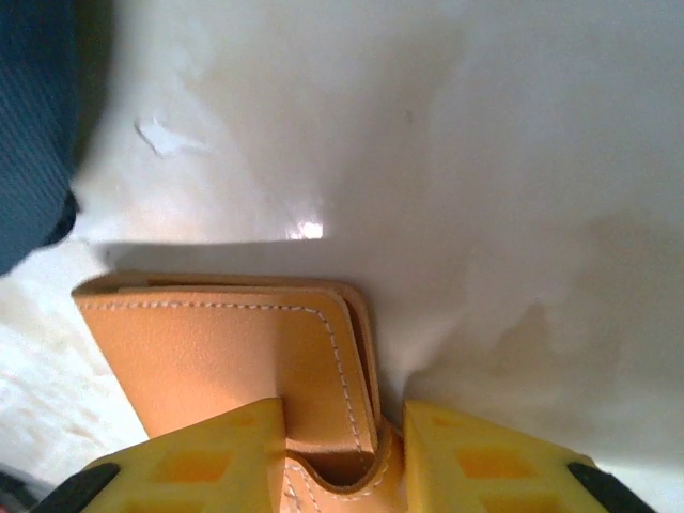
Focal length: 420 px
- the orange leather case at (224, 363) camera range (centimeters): 9.4
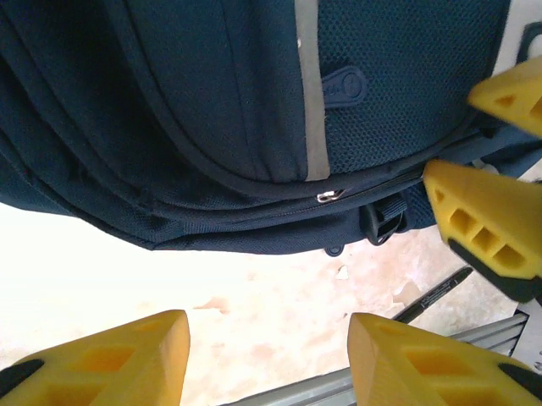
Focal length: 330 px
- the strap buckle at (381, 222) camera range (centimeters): 19.5
